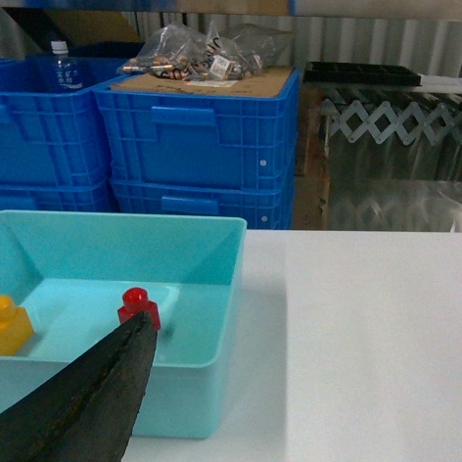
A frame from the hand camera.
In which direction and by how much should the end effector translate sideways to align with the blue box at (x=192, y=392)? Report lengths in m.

Left by 0.075 m.

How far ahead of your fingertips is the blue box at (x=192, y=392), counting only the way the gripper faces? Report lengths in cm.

Approximately 12.6 cm.

